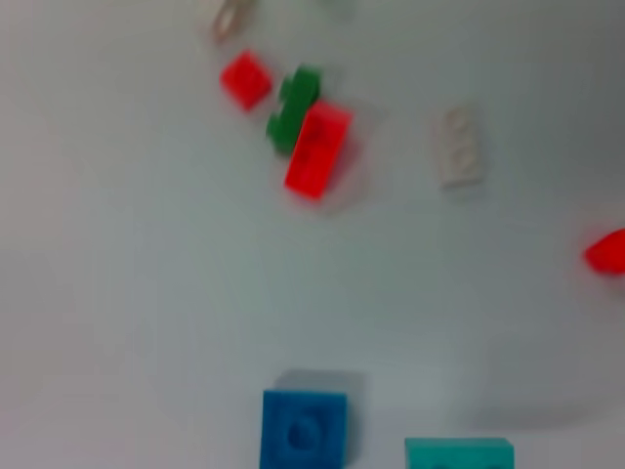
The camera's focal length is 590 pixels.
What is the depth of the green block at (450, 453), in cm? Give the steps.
Actual size ≈ 3.9 cm
Edge pixels: (405, 453), (513, 453)
Size in the image = 513 - 405 = 108 px
Depth = focal length · actual size / size in the image = 590 · 3.9 / 108 = 21.3 cm
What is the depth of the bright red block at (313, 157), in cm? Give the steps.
Actual size ≈ 3.7 cm
Edge pixels: (300, 192), (333, 105)
Size in the image = √((333 - 300)² + (192 - 105)²) = 93 px
Depth = focal length · actual size / size in the image = 590 · 3.7 / 93 = 23.5 cm
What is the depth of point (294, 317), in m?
0.240
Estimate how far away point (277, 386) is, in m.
0.236
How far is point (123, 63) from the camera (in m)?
0.251
